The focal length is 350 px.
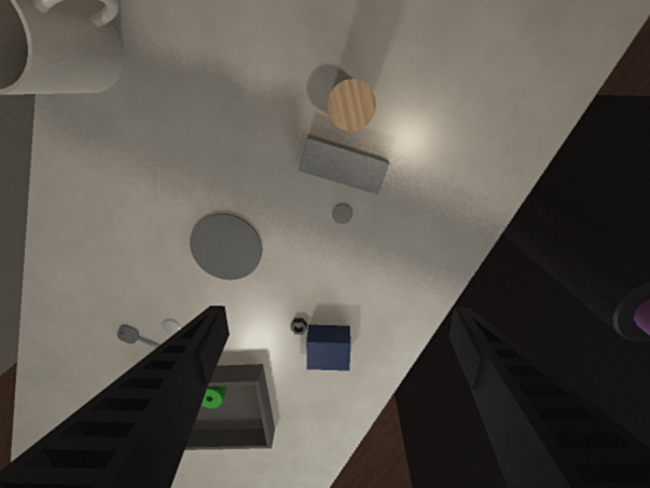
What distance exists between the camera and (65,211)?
1.352 feet

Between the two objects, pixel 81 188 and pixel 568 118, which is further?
pixel 81 188

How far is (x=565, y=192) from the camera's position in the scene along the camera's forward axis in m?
0.799

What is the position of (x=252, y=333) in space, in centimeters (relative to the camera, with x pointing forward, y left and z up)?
(47.6, 9.8, -12.1)

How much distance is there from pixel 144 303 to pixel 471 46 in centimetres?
48.0

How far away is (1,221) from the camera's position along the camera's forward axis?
603 millimetres

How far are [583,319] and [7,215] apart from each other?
104.5 cm

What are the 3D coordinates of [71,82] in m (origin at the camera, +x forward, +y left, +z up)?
(0.296, 0.216, 0.137)

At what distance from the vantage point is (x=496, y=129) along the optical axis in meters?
0.361

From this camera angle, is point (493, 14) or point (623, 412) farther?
point (623, 412)

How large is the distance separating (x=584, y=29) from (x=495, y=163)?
0.136 metres

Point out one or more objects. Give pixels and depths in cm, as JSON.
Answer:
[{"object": "coin", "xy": [342, 214], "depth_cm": 40.1}, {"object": "coaster", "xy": [225, 246], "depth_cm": 42.0}, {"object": "cylinder", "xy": [351, 105], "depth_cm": 28.7}, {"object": "box", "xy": [343, 164], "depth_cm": 35.9}, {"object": "block", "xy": [328, 348], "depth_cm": 43.8}, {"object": "mug", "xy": [54, 39], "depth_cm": 25.8}]

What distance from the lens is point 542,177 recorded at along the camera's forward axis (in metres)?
0.893

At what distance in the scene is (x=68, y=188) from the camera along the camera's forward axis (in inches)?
15.77

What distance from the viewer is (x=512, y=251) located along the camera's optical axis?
0.899 meters

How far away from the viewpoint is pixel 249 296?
453mm

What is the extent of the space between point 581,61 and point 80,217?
0.560 meters
